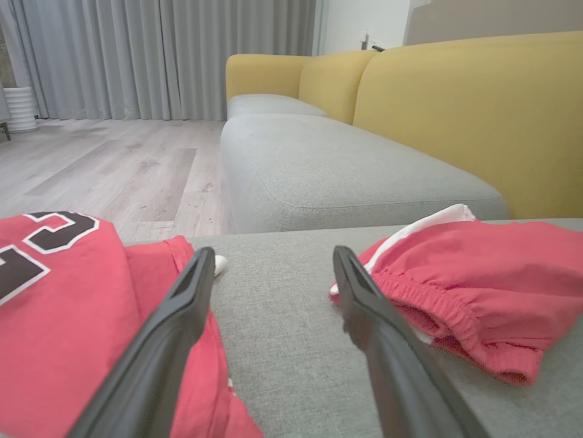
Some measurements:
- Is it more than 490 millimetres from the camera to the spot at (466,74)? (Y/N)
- Y
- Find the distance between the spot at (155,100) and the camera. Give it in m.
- roughly 3.175 metres
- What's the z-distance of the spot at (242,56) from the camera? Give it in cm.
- roughly 255.3 centimetres
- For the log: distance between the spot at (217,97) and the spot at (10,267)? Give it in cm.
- roughly 350.0 centimetres
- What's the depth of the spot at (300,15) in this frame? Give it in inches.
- roughly 124.0 inches
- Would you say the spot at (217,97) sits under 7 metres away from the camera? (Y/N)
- Y
